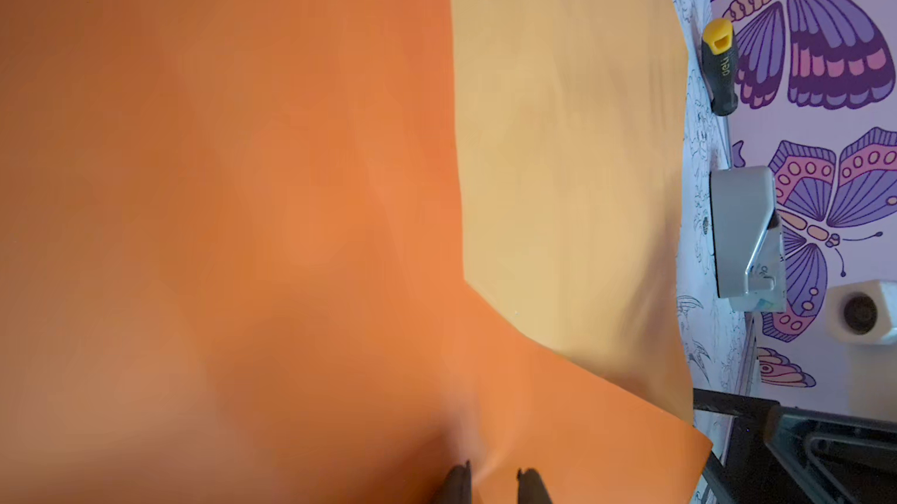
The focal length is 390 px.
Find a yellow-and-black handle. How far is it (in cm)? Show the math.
Pixel: (720, 47)
Edges: (719, 18), (719, 115)
Size in pixels = 115 − 18 = 97 px
Actual size ≈ 9.2 cm
Depth = focal length × actual size / size in pixels = 390 × 9.2 / 97 = 37.0 cm
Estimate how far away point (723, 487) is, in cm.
22.9
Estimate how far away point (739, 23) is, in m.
0.477
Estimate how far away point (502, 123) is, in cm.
10.8
